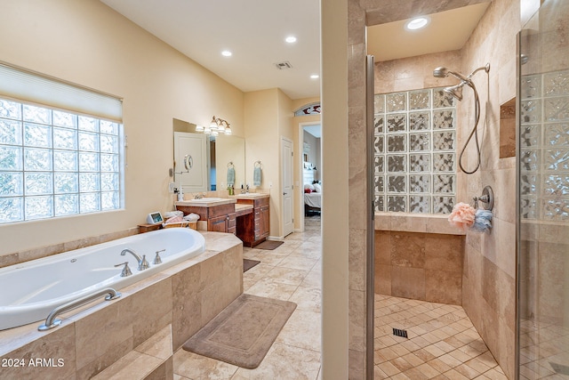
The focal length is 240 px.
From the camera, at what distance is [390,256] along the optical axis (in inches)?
98.5

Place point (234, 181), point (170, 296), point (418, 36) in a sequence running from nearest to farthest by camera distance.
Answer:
point (170, 296), point (418, 36), point (234, 181)

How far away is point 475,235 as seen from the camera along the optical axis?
6.61 ft

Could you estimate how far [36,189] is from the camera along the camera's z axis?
2023 mm

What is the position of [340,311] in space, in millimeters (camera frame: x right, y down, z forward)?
(278, 600, 1196)

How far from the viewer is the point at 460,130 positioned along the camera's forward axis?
89.5 inches

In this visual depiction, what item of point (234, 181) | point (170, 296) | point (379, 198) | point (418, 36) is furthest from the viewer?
point (234, 181)

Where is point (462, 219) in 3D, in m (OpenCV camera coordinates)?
(1.32, 0.22, 1.80)

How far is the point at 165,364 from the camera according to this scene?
1301 millimetres

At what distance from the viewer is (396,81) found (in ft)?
8.12

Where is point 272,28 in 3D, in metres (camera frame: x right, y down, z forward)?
(-0.14, -1.93, 2.91)

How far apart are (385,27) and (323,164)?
1476 millimetres

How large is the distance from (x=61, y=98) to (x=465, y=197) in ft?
12.1

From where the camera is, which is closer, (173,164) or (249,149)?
(173,164)

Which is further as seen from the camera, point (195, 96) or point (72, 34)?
point (195, 96)

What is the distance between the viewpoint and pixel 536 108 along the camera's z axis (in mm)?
1160

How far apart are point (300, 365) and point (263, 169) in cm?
376

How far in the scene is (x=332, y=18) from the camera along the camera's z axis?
1163 mm

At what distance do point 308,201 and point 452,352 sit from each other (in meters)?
5.90

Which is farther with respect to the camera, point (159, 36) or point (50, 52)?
point (159, 36)

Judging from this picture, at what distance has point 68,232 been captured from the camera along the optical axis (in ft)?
7.04

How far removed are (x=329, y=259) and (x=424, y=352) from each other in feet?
4.07

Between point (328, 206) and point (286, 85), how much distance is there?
410 centimetres
